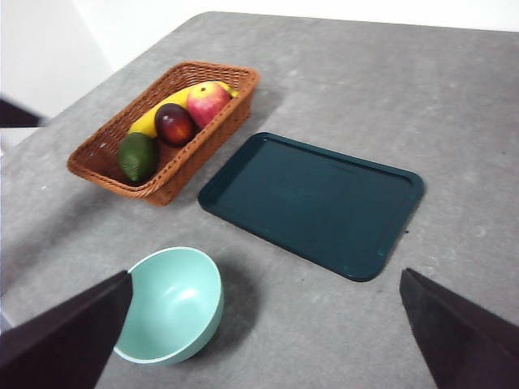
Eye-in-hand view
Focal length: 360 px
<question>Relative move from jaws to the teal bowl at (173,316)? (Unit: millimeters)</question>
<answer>Left 101 millimeters / down 200 millimeters / forward 222 millimeters</answer>
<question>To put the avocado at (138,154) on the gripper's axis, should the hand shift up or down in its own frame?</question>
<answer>Down</answer>
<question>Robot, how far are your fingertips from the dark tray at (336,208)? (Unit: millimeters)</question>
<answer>336 millimeters</answer>
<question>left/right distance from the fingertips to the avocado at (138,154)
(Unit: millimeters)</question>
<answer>Left 181 millimeters</answer>
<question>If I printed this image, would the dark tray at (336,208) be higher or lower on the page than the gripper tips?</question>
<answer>Higher</answer>
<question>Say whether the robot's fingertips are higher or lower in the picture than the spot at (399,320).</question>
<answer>Higher</answer>
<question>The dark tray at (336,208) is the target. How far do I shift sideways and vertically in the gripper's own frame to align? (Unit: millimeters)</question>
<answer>Right 86 millimeters / down 107 millimeters</answer>
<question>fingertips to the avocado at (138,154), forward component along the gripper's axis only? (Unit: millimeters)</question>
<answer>400 millimeters</answer>
